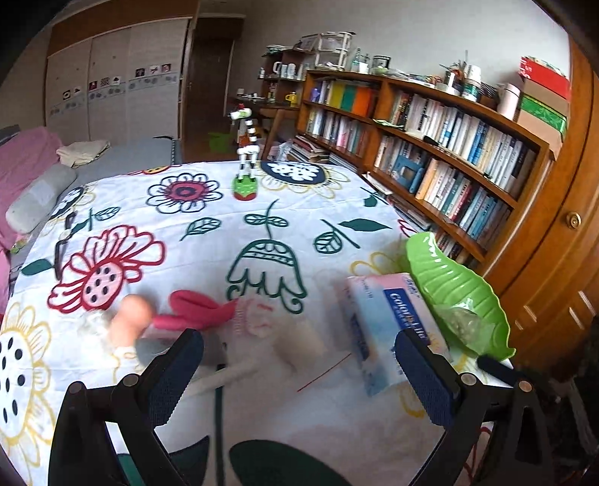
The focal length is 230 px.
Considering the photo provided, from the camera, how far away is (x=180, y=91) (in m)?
2.484

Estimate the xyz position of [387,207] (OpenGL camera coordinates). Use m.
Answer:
(0.196, 0.082, -0.497)

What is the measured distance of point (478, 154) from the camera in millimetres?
678

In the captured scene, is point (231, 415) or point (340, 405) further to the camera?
point (340, 405)

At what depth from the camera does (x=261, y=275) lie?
282mm

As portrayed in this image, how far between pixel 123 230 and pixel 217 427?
31.1 centimetres

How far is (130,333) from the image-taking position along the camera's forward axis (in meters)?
0.166

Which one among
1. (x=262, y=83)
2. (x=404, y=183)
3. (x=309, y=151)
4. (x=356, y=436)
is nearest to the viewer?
(x=356, y=436)

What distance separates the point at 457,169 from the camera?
78.6 cm

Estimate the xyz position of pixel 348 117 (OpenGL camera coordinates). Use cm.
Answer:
(30.1, 79.4, -129.2)

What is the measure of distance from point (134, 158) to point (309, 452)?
196.7 cm

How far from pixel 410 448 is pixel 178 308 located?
276 mm

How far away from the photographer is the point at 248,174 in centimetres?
39.0

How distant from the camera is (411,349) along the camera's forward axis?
0.282ft

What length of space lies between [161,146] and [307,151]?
1237 mm

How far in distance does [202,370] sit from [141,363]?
6.0cm

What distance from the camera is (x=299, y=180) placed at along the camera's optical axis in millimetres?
502

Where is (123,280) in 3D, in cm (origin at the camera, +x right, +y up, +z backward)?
(-21.8, -4.2, -22.7)

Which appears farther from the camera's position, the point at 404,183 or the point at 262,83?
the point at 262,83

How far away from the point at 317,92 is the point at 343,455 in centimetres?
190.9

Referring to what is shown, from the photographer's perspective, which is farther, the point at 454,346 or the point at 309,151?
the point at 309,151

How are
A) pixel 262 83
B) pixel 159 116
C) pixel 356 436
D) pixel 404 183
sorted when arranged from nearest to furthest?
pixel 356 436 < pixel 404 183 < pixel 262 83 < pixel 159 116

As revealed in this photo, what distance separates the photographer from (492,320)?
25.7 centimetres
